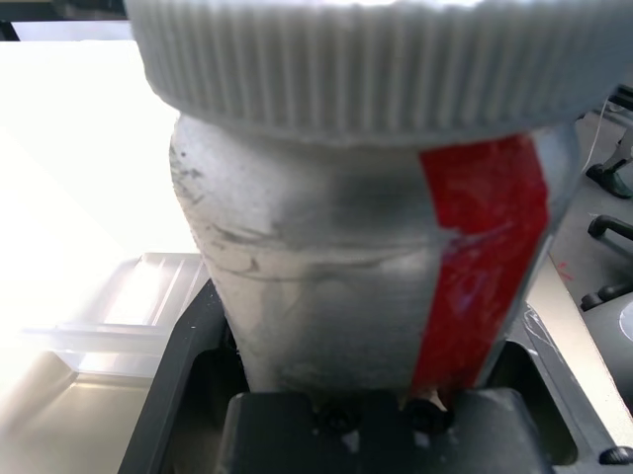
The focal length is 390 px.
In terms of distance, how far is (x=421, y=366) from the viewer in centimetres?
6.4

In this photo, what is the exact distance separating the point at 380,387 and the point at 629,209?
140.5cm

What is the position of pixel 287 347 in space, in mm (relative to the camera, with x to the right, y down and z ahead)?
(-5, 18, 63)

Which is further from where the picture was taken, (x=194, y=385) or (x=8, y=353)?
(x=8, y=353)

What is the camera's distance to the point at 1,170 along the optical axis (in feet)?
1.096

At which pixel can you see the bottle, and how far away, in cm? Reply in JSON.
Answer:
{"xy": [336, 268], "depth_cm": 5.2}

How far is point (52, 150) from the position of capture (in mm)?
365

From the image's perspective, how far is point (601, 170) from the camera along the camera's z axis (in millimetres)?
1188

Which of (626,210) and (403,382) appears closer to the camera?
(403,382)

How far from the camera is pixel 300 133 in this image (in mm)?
45

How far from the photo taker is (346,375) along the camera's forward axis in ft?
0.211

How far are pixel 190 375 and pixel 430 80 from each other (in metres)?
0.064

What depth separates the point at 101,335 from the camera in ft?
0.532

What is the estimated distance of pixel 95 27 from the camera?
635mm

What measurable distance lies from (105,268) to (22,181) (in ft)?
0.491

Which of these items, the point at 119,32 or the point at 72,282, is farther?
the point at 119,32

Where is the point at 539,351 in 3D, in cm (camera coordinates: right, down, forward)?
(4.2, 2.2, 7.4)

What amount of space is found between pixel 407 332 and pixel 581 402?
0.117ft
